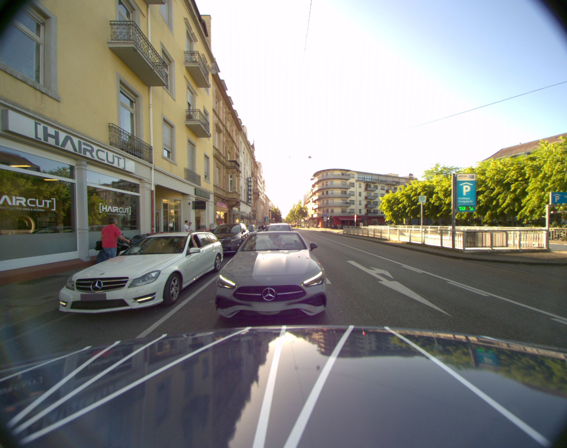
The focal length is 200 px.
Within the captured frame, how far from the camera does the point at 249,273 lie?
3.27m

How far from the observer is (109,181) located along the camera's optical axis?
365 inches

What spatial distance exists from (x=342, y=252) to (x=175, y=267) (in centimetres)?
876

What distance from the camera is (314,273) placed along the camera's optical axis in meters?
3.46

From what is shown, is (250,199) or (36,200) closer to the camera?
(36,200)

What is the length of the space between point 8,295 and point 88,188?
154 inches

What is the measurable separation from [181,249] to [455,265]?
33.2 ft

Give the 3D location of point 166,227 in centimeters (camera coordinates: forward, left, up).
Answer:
(1562, 928, -12)

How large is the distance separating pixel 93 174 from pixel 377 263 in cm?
1134

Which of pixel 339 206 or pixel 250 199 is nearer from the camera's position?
pixel 250 199

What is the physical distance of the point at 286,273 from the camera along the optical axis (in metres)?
3.24

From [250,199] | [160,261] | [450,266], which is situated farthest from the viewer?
[250,199]

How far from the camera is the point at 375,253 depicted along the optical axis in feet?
35.5

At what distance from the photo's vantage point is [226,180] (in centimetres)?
2367

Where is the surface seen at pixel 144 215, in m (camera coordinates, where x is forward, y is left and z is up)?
(9.68, 6.81, 0.53)

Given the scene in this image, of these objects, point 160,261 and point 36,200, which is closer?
point 160,261

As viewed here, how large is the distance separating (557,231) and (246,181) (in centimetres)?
3524

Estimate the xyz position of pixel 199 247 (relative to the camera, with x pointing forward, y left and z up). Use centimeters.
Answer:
(569, 243, -61)

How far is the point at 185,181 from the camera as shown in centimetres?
1337

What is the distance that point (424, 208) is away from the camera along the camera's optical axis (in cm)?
2730

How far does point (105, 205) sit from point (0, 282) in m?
7.57

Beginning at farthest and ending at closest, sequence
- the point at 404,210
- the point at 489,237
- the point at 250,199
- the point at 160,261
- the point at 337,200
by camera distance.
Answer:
the point at 337,200 > the point at 250,199 > the point at 404,210 > the point at 489,237 > the point at 160,261

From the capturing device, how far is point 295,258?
4237 mm
